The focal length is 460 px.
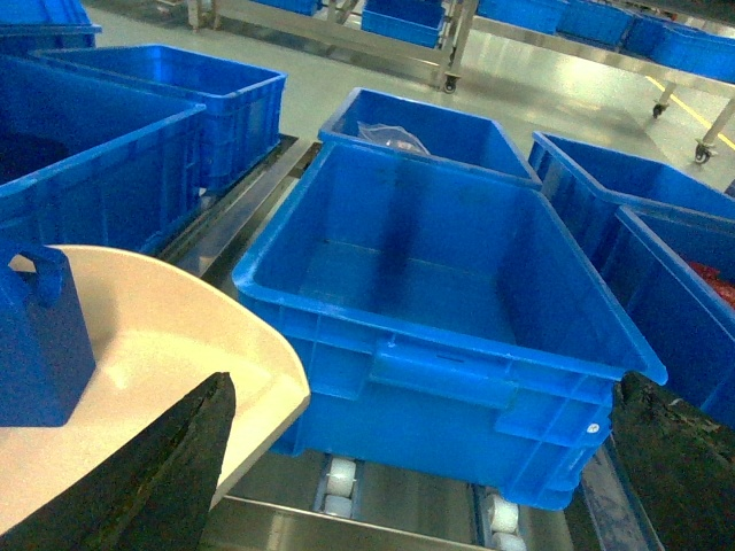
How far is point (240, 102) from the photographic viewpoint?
77.7 cm

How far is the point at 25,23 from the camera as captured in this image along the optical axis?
0.853 metres

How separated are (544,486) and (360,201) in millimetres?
467

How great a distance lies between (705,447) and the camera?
0.076m

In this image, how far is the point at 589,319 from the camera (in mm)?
430

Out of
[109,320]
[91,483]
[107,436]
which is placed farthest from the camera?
[109,320]

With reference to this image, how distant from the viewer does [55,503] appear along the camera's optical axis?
0.065 m

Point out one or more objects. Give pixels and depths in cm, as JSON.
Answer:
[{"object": "tray", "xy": [173, 357], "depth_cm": 27.9}, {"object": "large open crate", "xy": [436, 311], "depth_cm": 64.6}]

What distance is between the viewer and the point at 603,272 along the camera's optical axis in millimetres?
708

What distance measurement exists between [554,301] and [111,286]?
43.5 cm

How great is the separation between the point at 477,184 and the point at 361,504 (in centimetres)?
47.5

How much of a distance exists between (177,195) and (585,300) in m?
0.556

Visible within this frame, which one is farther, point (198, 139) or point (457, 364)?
point (198, 139)

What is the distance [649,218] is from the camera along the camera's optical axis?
2.283 ft

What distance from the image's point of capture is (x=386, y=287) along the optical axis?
67.0 cm

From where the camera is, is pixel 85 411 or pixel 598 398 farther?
pixel 598 398

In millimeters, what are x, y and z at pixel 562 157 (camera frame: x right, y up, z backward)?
(356, 246, -873)

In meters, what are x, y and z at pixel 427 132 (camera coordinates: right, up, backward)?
(0.118, 0.348, -1.038)
